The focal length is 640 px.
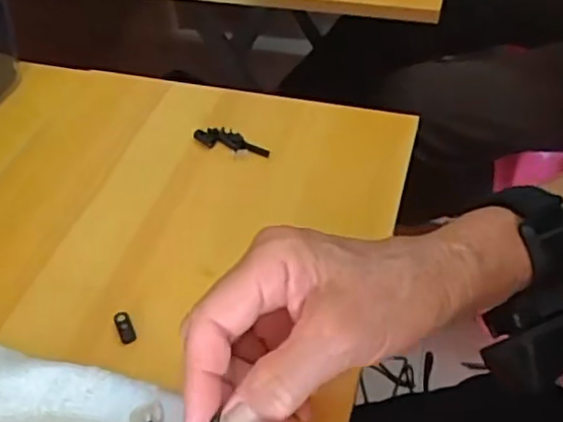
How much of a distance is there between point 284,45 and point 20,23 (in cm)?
56.1

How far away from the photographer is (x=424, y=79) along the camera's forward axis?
2.311 ft

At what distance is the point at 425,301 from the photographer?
0.27 meters

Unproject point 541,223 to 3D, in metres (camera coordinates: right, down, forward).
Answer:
(0.122, 0.006, 0.303)

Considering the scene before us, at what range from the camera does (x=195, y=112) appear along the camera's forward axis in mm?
524

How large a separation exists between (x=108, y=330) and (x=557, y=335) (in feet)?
0.81

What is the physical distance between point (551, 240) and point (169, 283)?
224 mm

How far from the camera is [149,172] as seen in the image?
0.47 m

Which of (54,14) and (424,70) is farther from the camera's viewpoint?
(54,14)

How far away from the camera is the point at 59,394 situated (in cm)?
34.0

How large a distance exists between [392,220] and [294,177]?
78mm

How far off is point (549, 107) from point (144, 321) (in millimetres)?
518

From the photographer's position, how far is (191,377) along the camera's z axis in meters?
0.26

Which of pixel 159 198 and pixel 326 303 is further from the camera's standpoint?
pixel 159 198

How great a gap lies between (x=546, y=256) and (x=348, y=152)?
20.7 cm

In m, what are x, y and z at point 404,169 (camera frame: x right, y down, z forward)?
(0.089, -0.030, 0.468)

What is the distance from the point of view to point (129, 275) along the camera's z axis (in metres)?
0.40

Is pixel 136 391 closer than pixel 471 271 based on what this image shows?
No

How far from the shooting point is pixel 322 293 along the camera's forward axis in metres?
0.26

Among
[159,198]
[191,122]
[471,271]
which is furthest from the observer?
[191,122]

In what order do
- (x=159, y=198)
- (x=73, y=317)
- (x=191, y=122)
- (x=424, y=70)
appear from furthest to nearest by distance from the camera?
(x=424, y=70) → (x=191, y=122) → (x=159, y=198) → (x=73, y=317)

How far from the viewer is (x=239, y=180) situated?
473mm

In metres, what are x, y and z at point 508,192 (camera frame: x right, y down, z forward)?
(0.112, -0.009, 0.317)
